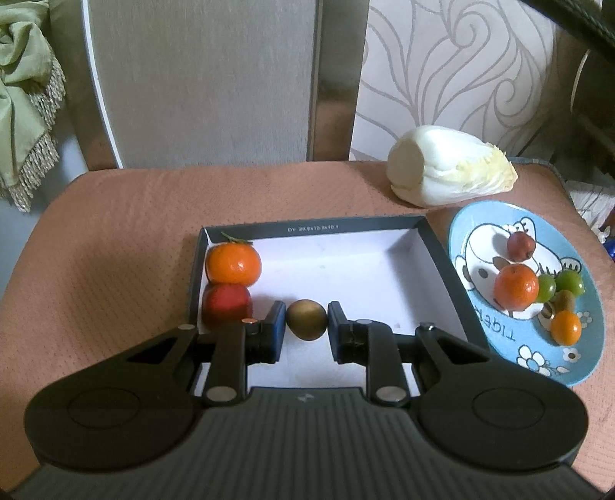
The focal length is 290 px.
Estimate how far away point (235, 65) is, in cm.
27.5
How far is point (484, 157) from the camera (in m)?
0.252
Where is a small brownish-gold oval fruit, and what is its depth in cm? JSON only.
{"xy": [306, 319], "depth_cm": 13.7}
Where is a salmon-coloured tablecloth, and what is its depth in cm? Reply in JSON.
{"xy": [115, 239], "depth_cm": 23.0}
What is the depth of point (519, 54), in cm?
31.2
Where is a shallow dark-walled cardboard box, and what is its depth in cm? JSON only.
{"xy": [438, 262], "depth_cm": 19.3}
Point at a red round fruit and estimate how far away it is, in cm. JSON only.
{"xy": [227, 306], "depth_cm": 16.1}
